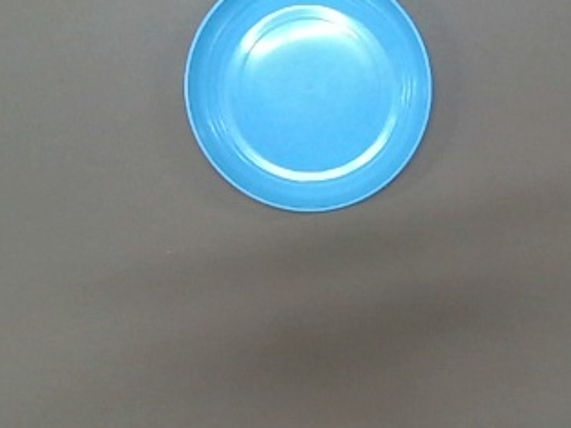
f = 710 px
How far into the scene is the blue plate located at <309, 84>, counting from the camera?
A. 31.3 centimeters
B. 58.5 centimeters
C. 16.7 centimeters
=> B
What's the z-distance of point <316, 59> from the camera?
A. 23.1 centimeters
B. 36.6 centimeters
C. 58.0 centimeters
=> C
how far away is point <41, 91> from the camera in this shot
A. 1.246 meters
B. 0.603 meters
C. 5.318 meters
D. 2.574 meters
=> B
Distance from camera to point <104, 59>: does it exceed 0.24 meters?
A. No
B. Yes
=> B
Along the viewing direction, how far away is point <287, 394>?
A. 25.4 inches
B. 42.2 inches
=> A
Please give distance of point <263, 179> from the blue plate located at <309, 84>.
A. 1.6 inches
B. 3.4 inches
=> B
